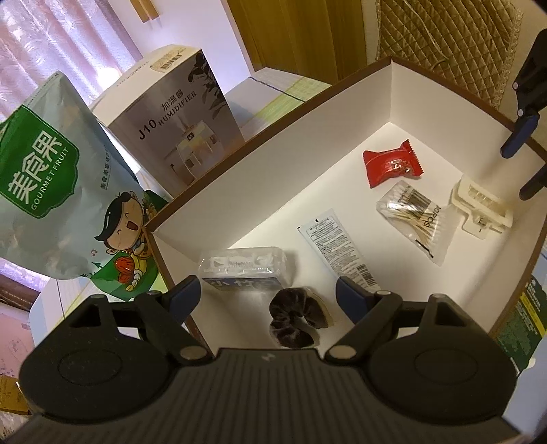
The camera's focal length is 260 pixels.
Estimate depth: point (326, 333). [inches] 9.0 inches
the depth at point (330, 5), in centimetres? 49.8 centimetres
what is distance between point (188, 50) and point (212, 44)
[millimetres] 358 millimetres
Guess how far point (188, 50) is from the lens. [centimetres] 22.9 centimetres
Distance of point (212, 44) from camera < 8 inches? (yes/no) No
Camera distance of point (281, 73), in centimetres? 46.3 centimetres
